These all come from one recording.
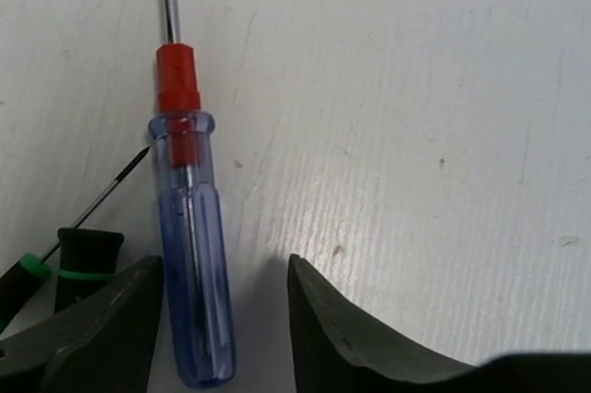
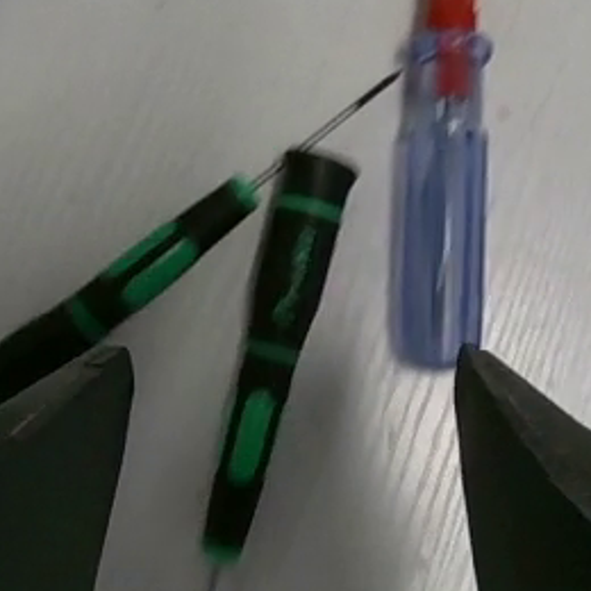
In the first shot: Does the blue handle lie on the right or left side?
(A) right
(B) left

B

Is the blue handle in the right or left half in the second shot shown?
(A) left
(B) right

B

